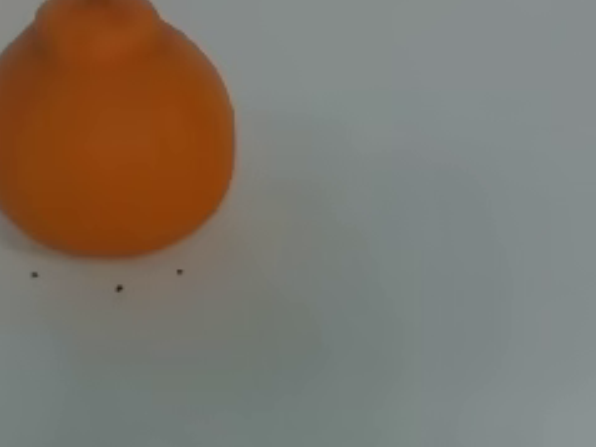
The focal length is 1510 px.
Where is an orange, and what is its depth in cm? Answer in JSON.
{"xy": [105, 111], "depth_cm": 44.4}
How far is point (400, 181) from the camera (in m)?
0.52
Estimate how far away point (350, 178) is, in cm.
51.6
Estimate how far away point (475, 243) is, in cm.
49.7
